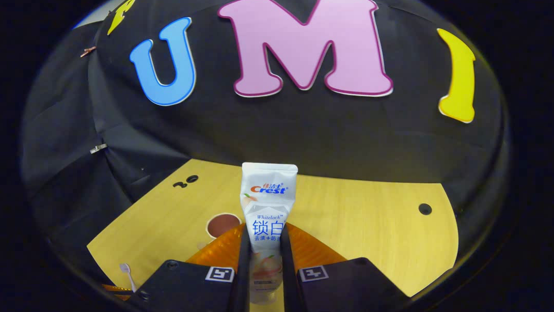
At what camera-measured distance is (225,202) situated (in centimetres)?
47.6

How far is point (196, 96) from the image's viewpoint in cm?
41.0

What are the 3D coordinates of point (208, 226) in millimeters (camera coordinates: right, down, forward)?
(-130, 157, 277)

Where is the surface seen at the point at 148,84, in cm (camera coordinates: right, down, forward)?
(-42.8, -27.4, 38.6)

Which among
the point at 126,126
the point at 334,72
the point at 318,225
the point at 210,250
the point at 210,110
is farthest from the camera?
the point at 126,126

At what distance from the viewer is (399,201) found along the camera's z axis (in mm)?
392

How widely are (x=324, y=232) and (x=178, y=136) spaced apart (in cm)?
62.6

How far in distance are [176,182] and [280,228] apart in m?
0.60

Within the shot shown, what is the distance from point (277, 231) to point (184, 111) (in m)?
0.51

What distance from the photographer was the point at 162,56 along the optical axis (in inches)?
12.38

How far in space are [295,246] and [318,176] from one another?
18.48 inches

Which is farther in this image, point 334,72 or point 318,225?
point 318,225

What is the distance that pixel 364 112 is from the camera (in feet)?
1.12

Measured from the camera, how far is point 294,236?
11.5cm

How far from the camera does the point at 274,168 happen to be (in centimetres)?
12.8

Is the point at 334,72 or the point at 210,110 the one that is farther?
the point at 210,110

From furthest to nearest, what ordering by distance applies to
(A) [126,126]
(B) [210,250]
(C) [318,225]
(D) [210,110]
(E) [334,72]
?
(A) [126,126]
(D) [210,110]
(C) [318,225]
(E) [334,72]
(B) [210,250]

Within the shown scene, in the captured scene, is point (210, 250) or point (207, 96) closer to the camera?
point (210, 250)

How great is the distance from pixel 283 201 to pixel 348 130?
1.099 ft

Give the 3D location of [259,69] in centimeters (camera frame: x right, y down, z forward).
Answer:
(-3.4, -21.6, 32.4)

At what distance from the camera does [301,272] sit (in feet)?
0.21

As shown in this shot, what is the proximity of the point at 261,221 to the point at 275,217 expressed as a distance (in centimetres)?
1.1

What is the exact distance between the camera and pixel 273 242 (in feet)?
0.37
